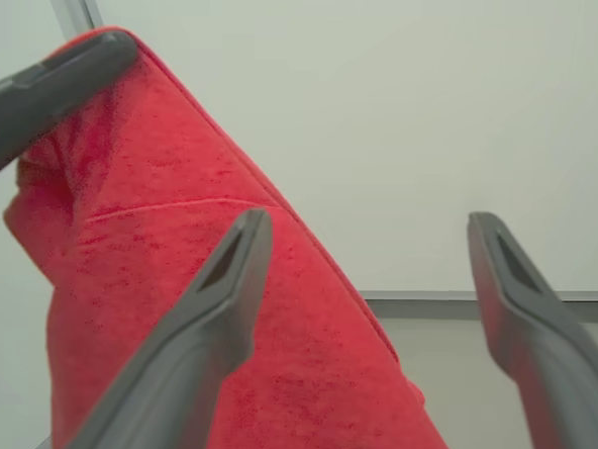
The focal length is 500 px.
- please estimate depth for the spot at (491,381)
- Close to 31 inches.
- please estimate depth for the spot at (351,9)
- Close to 30 inches.
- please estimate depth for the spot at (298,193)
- Close to 38 inches.
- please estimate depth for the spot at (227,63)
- Close to 36 inches.
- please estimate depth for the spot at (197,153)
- Close to 6 inches.
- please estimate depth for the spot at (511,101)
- Close to 29 inches.
